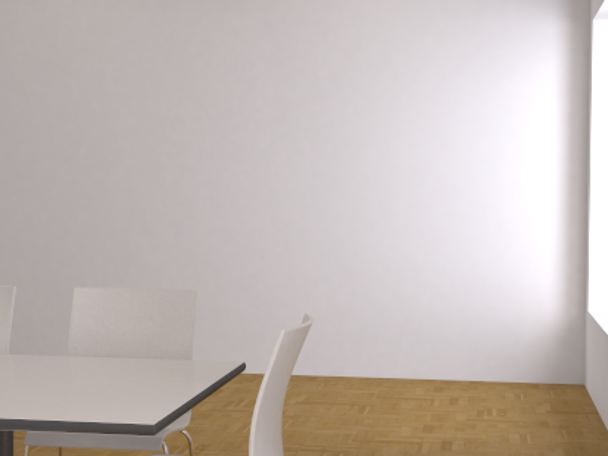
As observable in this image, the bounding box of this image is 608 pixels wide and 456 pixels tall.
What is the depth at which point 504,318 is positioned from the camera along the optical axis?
29.6 feet

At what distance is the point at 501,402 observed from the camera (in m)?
8.14

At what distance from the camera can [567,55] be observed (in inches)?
351

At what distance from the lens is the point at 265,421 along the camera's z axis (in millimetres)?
3588

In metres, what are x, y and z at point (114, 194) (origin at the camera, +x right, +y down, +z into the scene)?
(-1.37, -0.24, 9.38)

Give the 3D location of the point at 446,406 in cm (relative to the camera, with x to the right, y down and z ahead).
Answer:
(87, 109, 795)

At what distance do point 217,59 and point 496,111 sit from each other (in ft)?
6.55

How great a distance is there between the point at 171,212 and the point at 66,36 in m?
1.49

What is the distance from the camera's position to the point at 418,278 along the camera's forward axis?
29.8ft

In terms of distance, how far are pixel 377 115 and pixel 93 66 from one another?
2.08 metres

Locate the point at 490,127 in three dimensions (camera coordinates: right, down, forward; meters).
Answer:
(1.28, -0.69, 8.99)

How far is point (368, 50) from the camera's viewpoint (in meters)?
9.09

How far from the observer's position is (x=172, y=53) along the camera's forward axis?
9.29m

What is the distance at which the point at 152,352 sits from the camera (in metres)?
4.80

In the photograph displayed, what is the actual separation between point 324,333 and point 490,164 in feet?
5.42

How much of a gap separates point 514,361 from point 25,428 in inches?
243

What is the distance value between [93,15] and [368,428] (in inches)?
154

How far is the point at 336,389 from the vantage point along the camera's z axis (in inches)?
338
